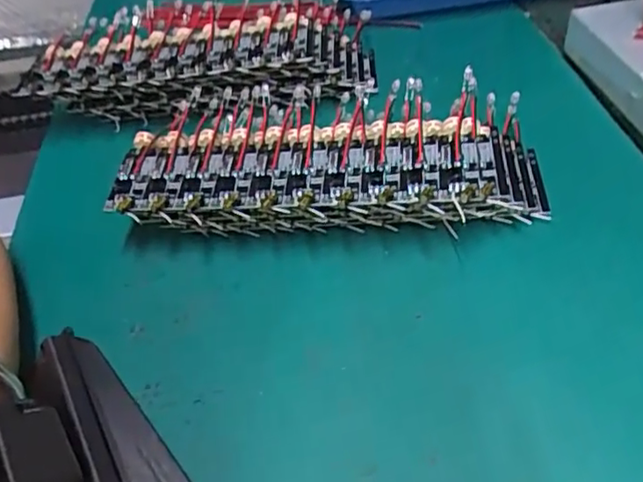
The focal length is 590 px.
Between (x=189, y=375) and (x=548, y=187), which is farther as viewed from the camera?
(x=548, y=187)

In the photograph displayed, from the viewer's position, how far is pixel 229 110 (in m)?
0.29

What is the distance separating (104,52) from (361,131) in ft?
0.57

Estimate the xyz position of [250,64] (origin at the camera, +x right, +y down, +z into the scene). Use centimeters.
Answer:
(-3.7, -9.3, 31.5)

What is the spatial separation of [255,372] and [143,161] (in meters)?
0.11

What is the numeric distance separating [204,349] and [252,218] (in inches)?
2.43

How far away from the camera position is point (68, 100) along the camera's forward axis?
0.33m

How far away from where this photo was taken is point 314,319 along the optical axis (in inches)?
9.36

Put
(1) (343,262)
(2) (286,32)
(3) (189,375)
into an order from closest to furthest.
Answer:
(3) (189,375) → (1) (343,262) → (2) (286,32)

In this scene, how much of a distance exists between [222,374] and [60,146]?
19.4 cm

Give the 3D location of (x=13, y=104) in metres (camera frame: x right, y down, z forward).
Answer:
(-0.497, -0.221, 0.960)

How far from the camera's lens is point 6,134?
895mm

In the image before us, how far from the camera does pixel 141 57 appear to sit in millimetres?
333

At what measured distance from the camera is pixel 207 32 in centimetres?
33.9

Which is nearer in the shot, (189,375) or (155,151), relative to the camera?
(189,375)

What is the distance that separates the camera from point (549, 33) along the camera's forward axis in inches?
14.62

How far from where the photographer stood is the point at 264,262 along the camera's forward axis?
0.26 m

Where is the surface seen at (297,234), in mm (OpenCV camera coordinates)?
(-11, -3, 266)

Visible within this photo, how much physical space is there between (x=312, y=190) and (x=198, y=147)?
0.06 meters

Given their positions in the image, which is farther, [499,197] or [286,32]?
[286,32]

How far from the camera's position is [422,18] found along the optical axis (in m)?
0.39

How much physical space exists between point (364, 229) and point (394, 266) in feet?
0.08

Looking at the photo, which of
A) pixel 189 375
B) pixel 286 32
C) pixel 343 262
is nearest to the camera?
pixel 189 375
